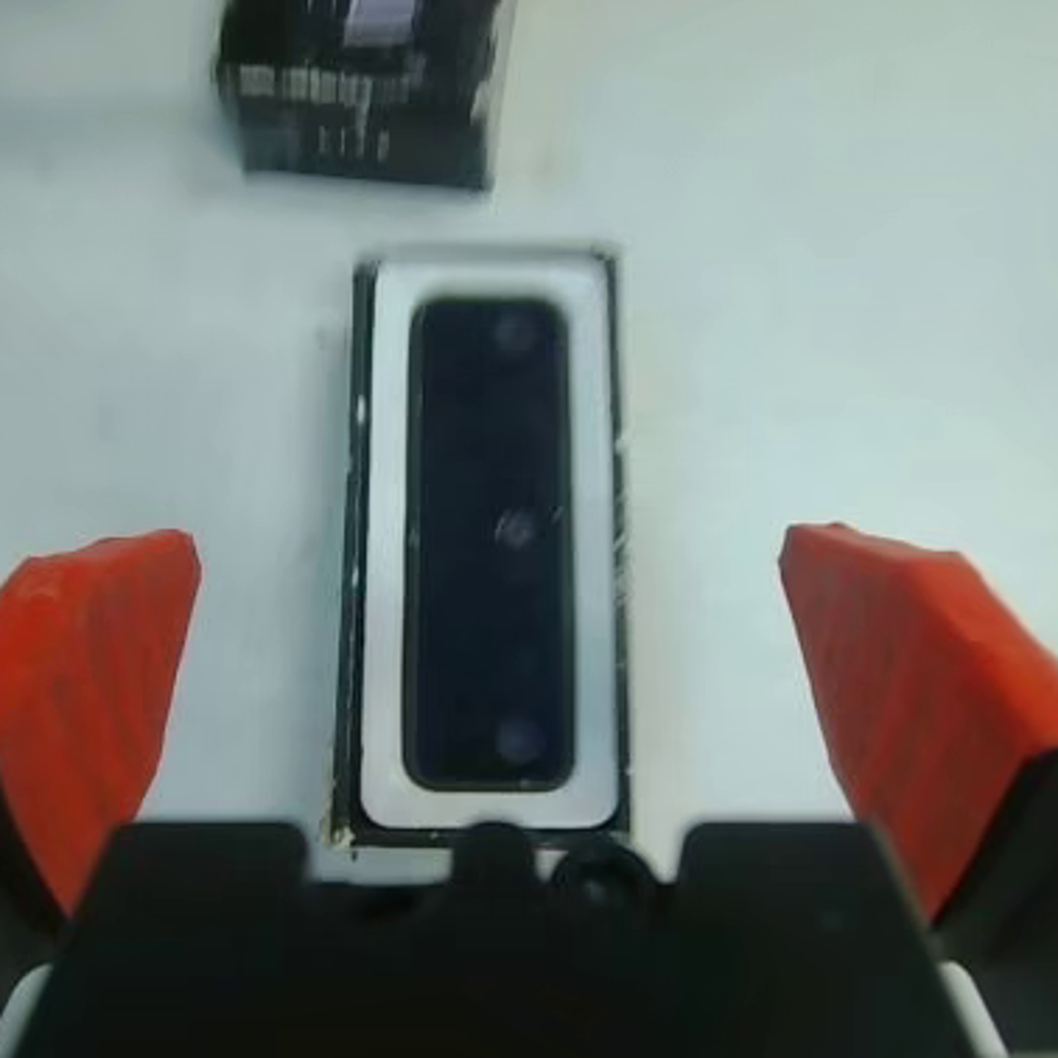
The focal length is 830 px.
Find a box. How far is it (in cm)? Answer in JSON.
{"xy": [359, 62], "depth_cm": 15.7}
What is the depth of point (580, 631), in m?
0.141
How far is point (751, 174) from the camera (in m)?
0.180
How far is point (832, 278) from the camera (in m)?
0.175
